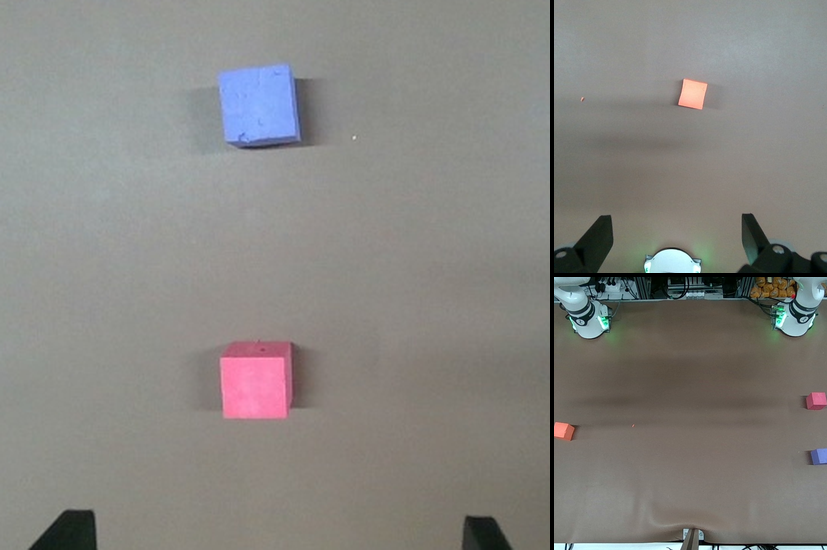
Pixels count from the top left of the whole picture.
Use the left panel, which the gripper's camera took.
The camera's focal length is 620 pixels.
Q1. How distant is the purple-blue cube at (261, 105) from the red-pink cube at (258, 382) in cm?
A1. Estimated: 24.5 centimetres.

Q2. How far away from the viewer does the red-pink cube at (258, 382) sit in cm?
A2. It's about 57.1 centimetres away.

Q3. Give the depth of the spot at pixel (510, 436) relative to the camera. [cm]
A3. Maybe 60.8 centimetres.

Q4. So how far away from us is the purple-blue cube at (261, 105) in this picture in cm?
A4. 53.9 centimetres.

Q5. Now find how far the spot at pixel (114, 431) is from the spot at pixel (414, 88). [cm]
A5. I get 45.5 centimetres.

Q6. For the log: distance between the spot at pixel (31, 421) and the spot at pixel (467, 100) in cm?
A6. approx 54.4 centimetres

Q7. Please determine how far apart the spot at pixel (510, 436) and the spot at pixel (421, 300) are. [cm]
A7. Straight line: 17.0 centimetres.

